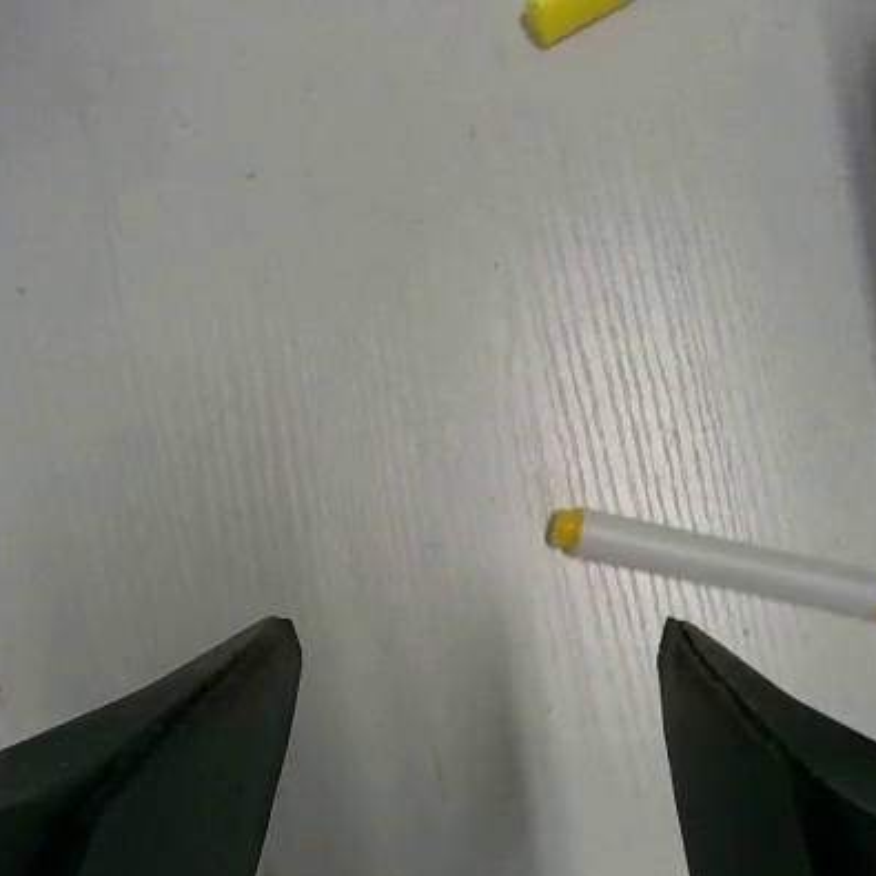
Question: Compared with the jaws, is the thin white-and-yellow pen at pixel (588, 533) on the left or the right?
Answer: right

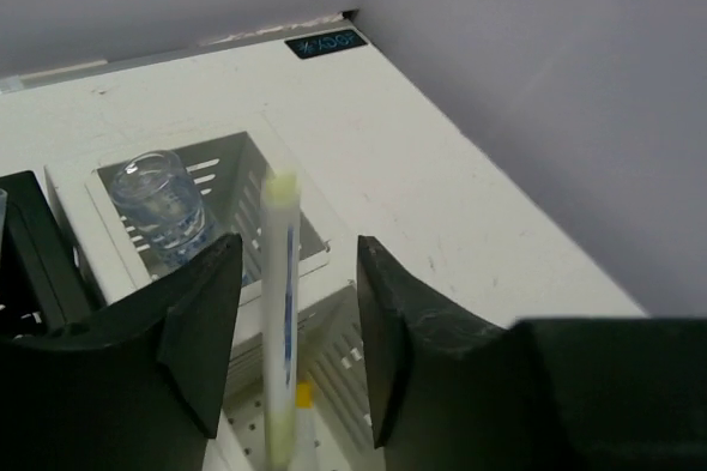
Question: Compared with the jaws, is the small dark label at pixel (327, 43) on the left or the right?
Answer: right

